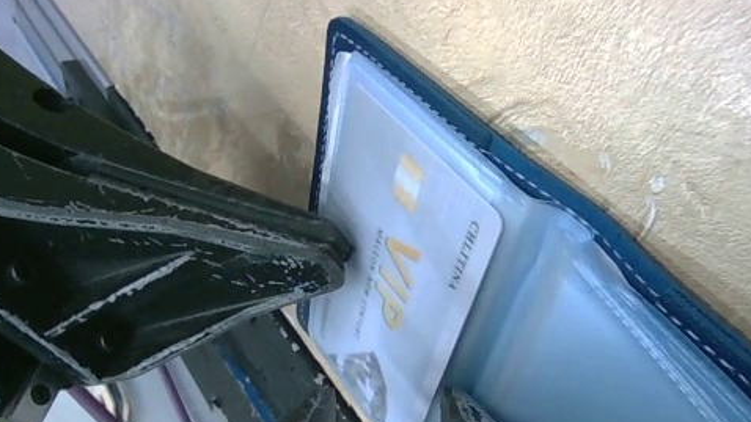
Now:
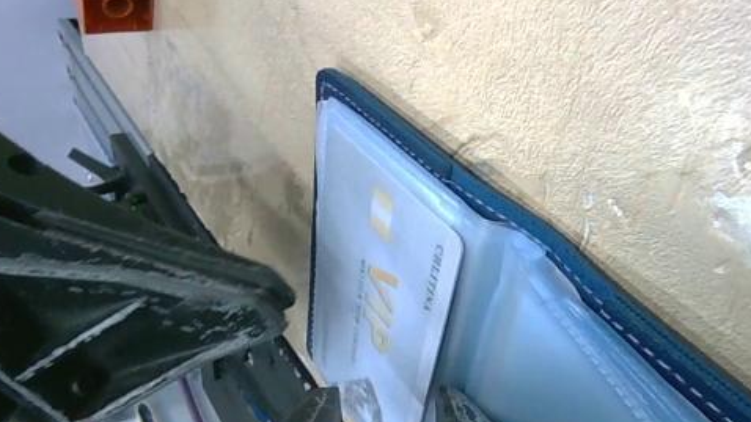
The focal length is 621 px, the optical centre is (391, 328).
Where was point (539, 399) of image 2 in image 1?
[584, 388]
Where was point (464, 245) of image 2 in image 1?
[503, 223]
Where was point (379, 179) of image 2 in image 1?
[406, 141]
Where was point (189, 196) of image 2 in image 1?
[157, 137]
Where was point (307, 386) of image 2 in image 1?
[295, 347]
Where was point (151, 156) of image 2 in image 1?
[111, 88]
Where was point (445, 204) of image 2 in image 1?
[484, 177]
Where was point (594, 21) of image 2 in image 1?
out of view
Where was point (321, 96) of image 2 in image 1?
[333, 46]
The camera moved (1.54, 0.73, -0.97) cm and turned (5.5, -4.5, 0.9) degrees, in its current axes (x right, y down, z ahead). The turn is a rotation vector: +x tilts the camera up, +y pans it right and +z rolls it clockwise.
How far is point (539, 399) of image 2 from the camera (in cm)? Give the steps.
In image 1: (584, 388)
Lens distortion: small
Corrected for the turn = (584, 388) rotated by (-5.5, 4.5, -0.9) degrees = (644, 448)
Parallax in x = 644 - 539 = 105 px
Pixels from centre = 644 - 391 = 253 px
Depth = (focal length * move right - pixels from centre * move ahead) / parallax = (621 * 1.54 - 253 * (-0.97)) / 105 = (956.34 - (-245.41)) / 105 = 1201.75 / 105 = 11.4 cm
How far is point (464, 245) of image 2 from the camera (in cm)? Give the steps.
In image 1: (503, 223)
Lens distortion: small
Corrected for the turn = (503, 223) rotated by (-5.5, 4.5, -0.9) degrees = (551, 280)
Parallax in x = 551 - 464 = 87 px
Pixels from centre = 551 - 391 = 160 px
Depth = (focal length * move right - pixels from centre * move ahead) / parallax = (621 * 1.54 - 160 * (-0.97)) / 87 = (956.34 - (-155.2)) / 87 = 1111.54 / 87 = 12.8 cm
